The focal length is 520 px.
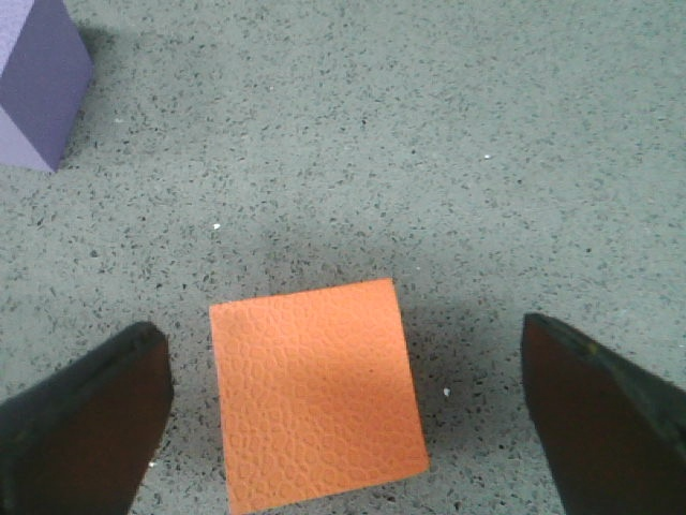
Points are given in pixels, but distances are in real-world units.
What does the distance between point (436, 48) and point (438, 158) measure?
6.8cm

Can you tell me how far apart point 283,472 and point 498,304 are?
0.13 meters

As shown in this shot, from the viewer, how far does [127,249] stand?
229mm

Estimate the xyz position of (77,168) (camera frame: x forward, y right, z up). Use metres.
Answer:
(0.239, -0.120, 0.029)

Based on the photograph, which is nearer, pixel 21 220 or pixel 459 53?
pixel 21 220

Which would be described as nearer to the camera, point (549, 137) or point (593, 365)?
point (593, 365)

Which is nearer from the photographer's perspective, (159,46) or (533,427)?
(533,427)

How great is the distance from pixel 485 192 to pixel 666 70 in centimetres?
14.2

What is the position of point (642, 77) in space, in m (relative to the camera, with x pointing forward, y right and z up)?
(0.298, 0.168, 0.088)

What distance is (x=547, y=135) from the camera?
0.28 m

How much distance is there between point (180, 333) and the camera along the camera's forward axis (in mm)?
220

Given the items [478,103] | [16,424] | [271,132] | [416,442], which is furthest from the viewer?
[478,103]

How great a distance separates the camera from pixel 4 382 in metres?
0.20

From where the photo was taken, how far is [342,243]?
9.55 inches

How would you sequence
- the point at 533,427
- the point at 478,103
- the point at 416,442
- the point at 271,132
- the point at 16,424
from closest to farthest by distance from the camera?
the point at 16,424 → the point at 416,442 → the point at 533,427 → the point at 271,132 → the point at 478,103

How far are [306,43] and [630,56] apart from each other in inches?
7.31

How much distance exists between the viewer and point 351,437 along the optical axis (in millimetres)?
155

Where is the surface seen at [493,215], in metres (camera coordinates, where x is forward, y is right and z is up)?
(0.256, 0.073, 0.009)

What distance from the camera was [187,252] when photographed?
0.23 m

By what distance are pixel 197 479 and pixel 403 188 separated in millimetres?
153

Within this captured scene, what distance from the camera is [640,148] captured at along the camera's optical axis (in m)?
0.28

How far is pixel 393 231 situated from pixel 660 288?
13.0cm

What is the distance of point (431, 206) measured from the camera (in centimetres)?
25.4
